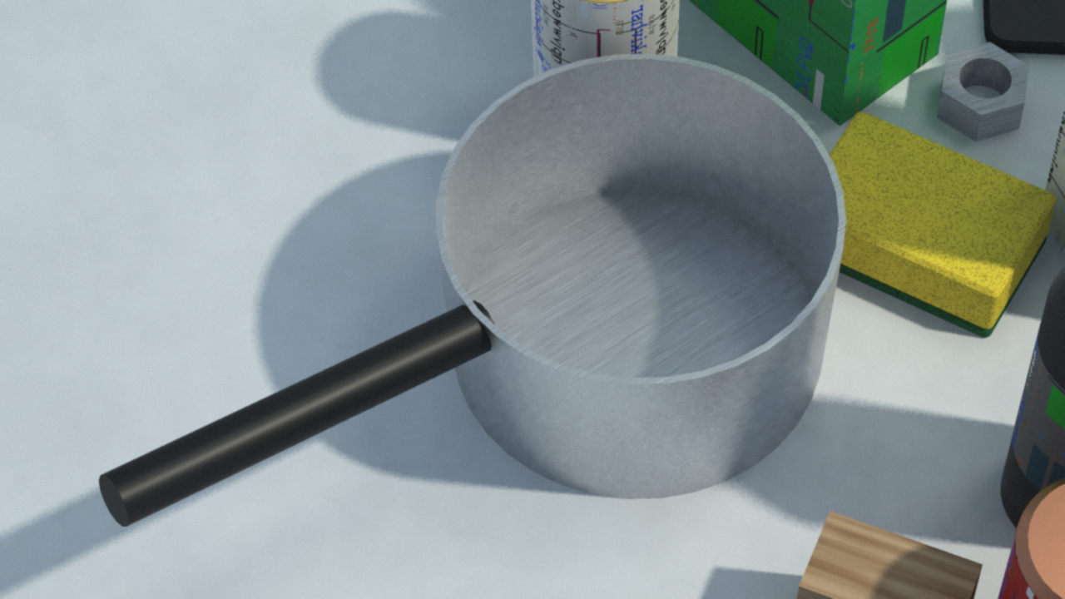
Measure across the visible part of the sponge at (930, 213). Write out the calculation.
Actual size ≈ 7.1 cm
Edges: (892, 296), (958, 152)
Size in the image = √((958 − 892)² + (296 − 152)²) = 158 px
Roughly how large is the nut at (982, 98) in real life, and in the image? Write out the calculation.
Actual size ≈ 4.8 cm
Edges: (976, 141), (990, 43)
Size in the image = √((990 − 976)² + (141 − 43)²) = 99 px
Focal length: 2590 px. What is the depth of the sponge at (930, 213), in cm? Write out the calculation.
Distance = focal length × actual size / size in the image = 2590 × 7.1 / 158 = 116.4 cm
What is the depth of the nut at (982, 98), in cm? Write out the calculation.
Distance = focal length × actual size / size in the image = 2590 × 4.8 / 99 = 125.6 cm
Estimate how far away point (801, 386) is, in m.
1.093
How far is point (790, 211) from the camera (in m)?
1.143
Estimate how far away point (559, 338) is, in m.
1.146
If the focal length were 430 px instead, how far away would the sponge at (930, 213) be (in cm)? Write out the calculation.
Distance = focal length × actual size / size in the image = 430 × 7.1 / 158 = 19.3 cm
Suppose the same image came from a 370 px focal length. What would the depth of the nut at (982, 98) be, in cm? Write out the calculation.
Distance = focal length × actual size / size in the image = 370 × 4.8 / 99 = 17.9 cm
